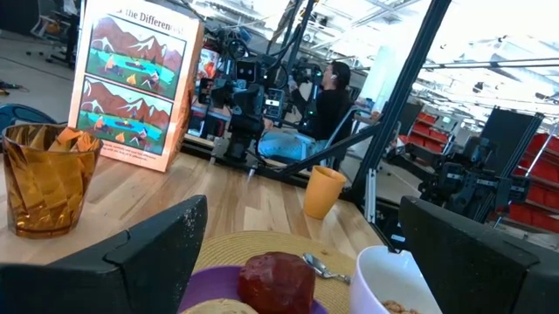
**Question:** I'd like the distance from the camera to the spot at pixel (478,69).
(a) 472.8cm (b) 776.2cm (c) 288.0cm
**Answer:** a

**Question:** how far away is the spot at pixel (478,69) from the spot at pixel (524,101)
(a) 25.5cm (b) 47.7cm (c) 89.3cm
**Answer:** c

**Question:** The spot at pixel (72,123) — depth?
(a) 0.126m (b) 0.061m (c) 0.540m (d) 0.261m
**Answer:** c

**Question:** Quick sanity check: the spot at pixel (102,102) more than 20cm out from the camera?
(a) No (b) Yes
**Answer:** b

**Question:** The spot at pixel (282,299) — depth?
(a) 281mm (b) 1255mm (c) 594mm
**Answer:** a

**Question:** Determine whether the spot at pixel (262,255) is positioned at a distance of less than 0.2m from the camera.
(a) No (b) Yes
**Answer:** a

